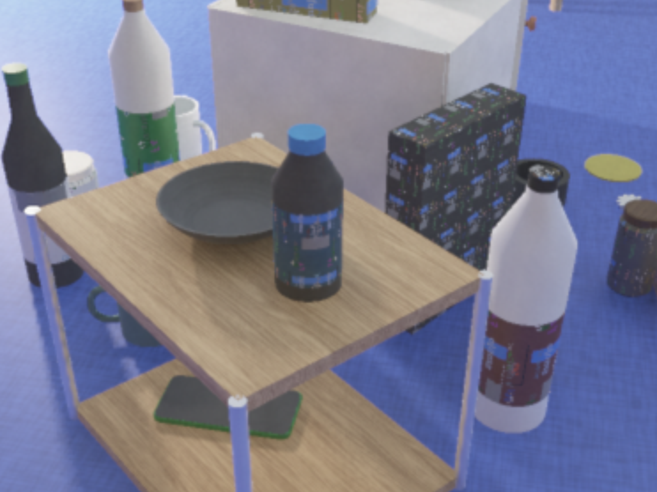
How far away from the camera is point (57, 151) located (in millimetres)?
1199

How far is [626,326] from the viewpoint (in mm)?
1209

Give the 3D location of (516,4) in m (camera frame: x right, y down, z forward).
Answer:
(0.272, -0.350, 1.358)

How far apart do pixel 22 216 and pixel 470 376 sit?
0.650 meters

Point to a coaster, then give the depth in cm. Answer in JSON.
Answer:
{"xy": [613, 169], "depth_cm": 157.0}

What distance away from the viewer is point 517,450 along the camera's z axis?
1.019 m

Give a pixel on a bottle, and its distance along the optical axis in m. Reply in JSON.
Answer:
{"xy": [142, 92], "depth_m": 1.367}

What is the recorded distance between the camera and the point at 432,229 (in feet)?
3.697

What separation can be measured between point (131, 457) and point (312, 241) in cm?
38.0

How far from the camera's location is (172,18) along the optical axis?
2.179 m

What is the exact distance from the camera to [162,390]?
3.538 feet

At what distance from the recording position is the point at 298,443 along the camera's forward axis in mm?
1006

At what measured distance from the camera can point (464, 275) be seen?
82.6 cm

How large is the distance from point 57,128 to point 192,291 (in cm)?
99.4

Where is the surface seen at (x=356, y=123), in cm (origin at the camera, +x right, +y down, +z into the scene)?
(3.8, -16.5, 125.9)
